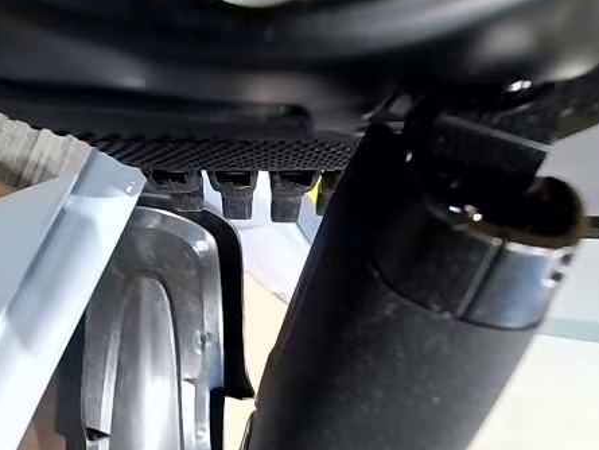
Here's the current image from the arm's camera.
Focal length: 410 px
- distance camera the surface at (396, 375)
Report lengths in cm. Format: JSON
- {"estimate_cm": 7.4}
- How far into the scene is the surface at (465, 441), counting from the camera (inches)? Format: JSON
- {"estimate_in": 3.2}
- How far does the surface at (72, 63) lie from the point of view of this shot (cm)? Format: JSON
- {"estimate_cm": 5.4}
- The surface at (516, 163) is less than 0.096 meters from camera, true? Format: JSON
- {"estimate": true}
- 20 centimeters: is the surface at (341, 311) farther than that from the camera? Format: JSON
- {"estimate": false}
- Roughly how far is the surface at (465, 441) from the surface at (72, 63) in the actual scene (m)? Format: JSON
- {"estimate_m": 0.095}
